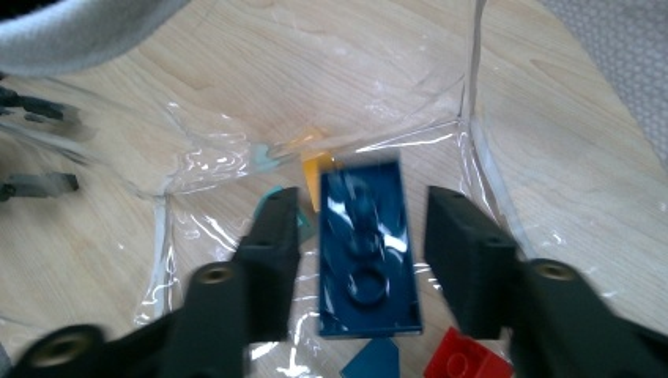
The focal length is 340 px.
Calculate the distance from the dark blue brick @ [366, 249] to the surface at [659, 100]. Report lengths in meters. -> 0.08 metres
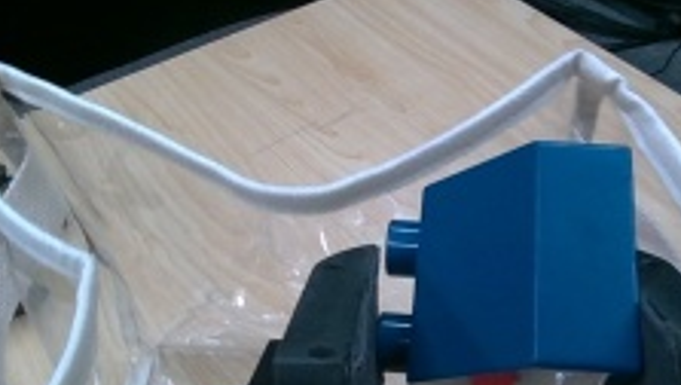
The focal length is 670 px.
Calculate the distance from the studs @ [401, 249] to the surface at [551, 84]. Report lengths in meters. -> 0.12 metres
